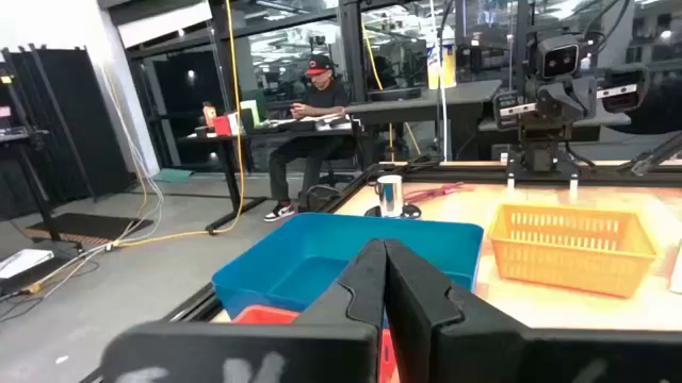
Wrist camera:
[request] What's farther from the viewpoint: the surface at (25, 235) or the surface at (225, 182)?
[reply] The surface at (225, 182).
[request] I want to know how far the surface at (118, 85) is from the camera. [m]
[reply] 4.12m or so.
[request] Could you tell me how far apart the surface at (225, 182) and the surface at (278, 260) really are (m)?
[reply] About 3.95m.
